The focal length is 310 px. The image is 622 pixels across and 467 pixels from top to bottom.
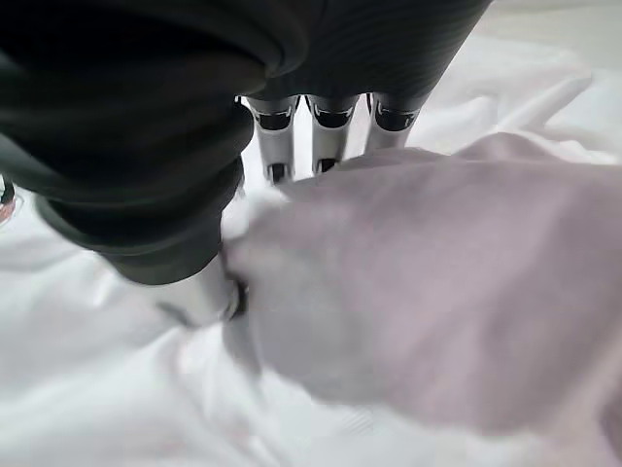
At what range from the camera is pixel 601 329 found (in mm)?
104

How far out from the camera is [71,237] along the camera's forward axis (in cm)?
5.9

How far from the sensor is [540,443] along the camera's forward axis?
9.8 centimetres

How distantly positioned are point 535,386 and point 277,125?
4.97 inches

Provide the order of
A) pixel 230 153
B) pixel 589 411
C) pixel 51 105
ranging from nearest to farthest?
1. pixel 51 105
2. pixel 230 153
3. pixel 589 411

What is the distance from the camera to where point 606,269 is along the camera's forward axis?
0.353 feet

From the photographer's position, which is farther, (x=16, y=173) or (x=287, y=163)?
(x=287, y=163)

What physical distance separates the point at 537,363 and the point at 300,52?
0.119m

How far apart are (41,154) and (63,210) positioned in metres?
0.013

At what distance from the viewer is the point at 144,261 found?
0.066 meters

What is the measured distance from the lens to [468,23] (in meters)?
0.073

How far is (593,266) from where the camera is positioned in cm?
10.8

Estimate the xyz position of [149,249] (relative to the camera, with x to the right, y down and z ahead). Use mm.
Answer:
(-30, 0, 63)

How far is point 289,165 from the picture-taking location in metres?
0.132

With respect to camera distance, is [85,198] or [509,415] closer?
[85,198]

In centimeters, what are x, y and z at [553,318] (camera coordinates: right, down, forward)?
(8.7, 2.4, 10.4)

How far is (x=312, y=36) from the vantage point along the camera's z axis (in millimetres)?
70

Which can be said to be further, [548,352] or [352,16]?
[548,352]

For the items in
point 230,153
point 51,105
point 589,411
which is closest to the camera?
point 51,105

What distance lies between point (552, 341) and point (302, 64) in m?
0.119

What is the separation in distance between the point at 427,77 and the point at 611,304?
0.331ft

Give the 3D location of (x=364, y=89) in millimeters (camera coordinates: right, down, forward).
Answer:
(21, -49, 95)

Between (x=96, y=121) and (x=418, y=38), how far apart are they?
0.073 metres
